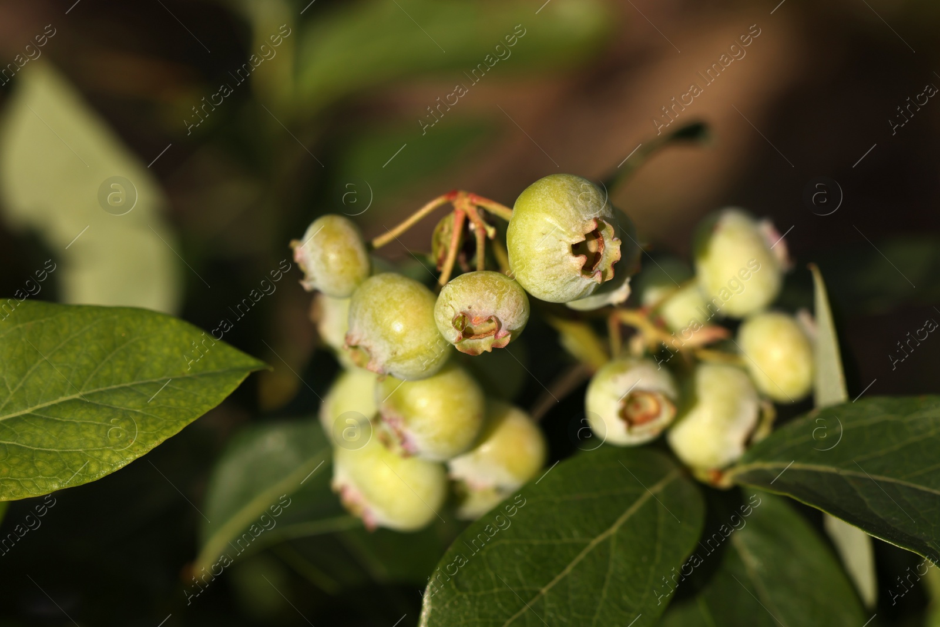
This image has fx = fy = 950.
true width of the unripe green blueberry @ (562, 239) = 1.1 cm
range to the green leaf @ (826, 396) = 10.3 cm
